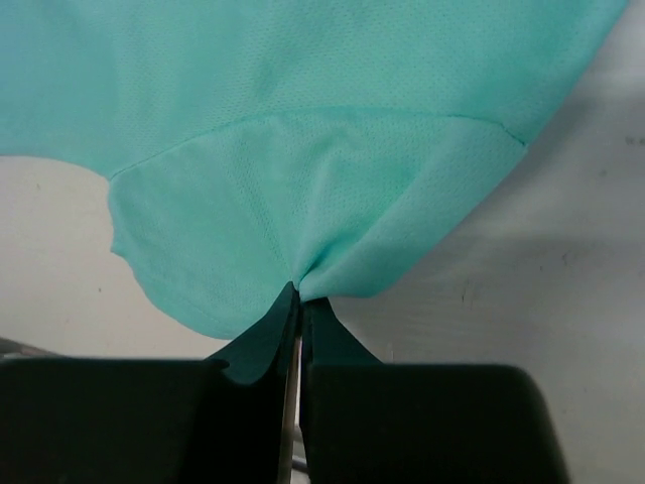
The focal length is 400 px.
* **further back: the spot at pixel (259, 76) or the spot at pixel (27, 222):** spot at pixel (27, 222)
* **deeper of the sleeve @ (302, 212) and the spot at pixel (328, 314):** sleeve @ (302, 212)
* **depth of the spot at pixel (334, 79) (cm):** 12.6
